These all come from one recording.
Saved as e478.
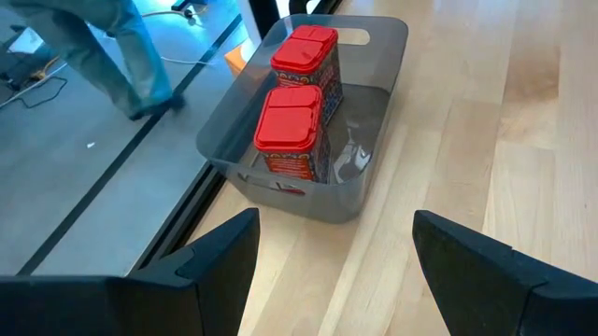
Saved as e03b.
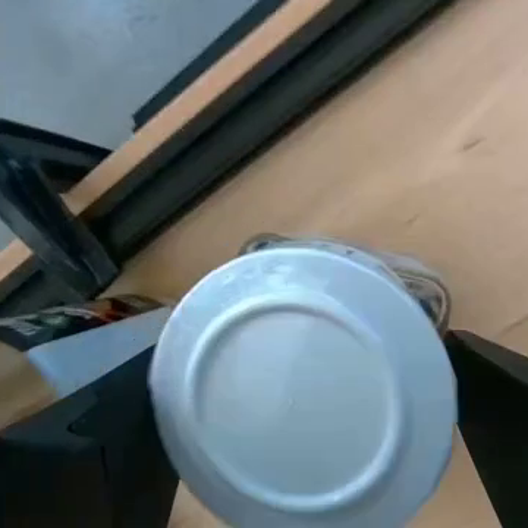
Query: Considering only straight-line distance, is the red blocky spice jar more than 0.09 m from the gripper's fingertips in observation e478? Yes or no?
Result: Yes.
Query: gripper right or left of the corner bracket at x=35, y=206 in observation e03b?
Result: Right.
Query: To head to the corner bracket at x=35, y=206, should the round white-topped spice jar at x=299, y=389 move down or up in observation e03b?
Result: Up.
